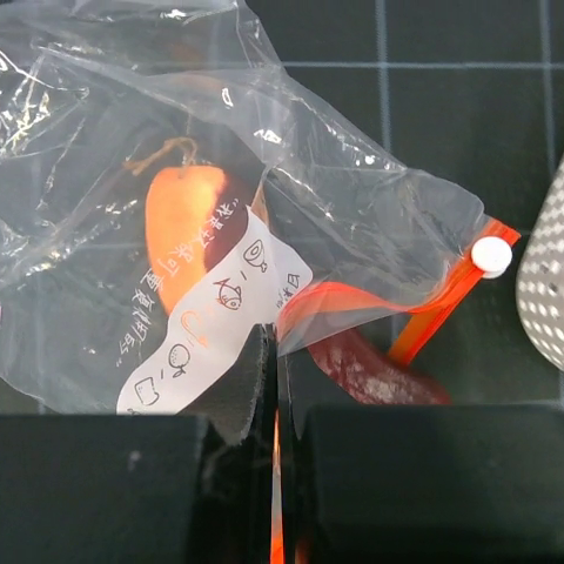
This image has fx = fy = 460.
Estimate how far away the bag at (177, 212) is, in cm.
26.5
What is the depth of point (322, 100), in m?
0.279
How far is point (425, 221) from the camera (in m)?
0.282
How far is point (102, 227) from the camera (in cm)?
26.2
